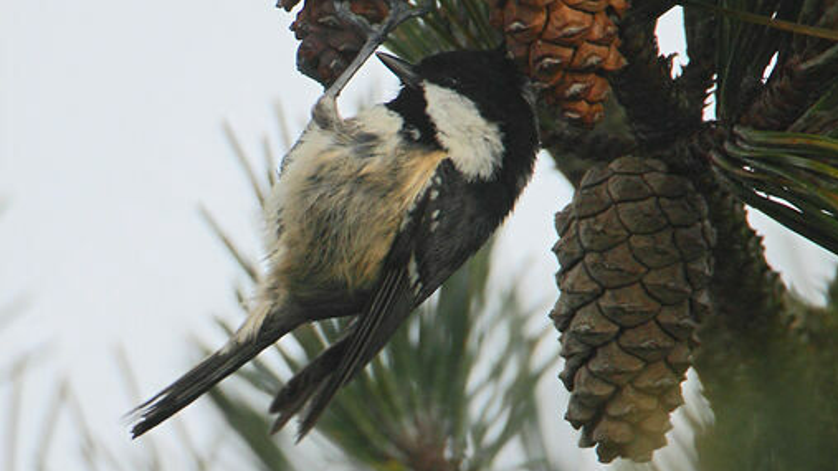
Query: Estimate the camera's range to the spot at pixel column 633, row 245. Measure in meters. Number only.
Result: 0.327
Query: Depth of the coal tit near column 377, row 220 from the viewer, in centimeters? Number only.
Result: 43.2
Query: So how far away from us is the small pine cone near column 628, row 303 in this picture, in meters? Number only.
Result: 0.327
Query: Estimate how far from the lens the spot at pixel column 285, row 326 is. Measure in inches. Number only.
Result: 16.5
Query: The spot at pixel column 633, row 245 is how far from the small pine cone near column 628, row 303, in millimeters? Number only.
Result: 10
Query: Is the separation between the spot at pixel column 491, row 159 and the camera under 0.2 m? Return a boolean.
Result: False
